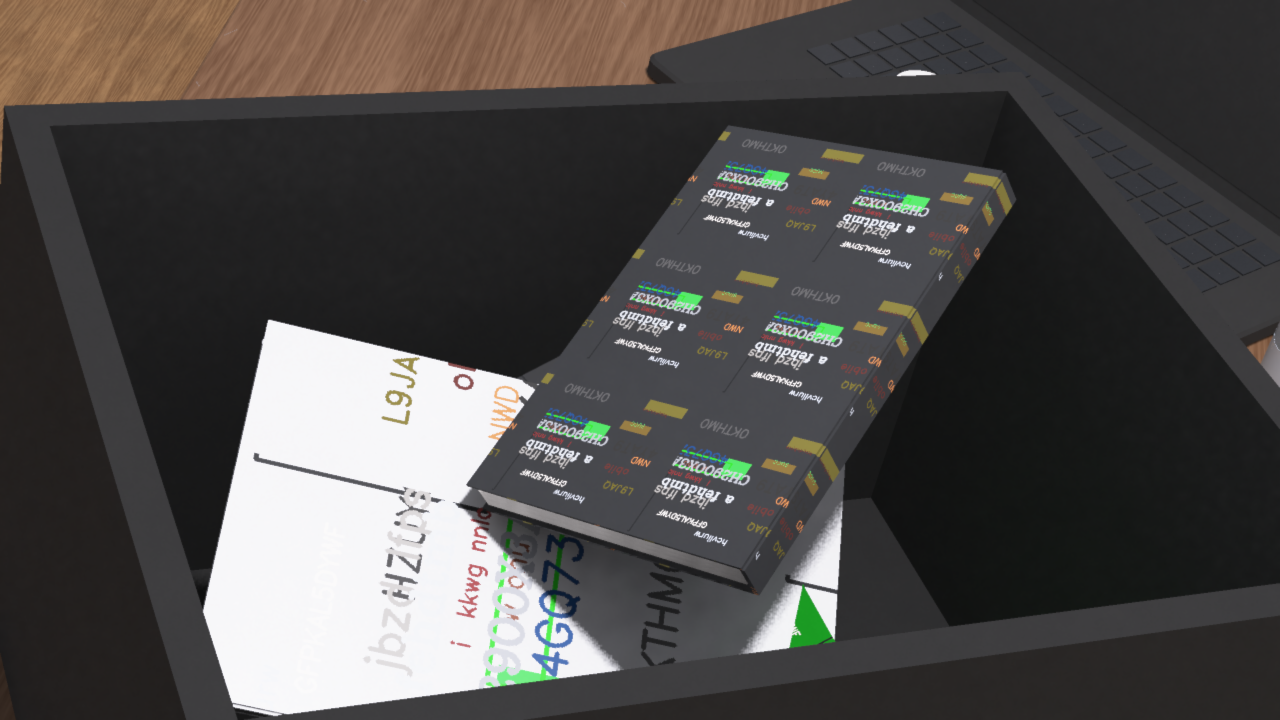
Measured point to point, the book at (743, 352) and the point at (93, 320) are 22 cm apart.
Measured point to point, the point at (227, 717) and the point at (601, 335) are 26 cm apart.
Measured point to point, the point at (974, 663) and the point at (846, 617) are 33 cm apart.
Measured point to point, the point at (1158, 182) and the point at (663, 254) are 55 cm apart.
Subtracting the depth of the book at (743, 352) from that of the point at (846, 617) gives 21 cm.
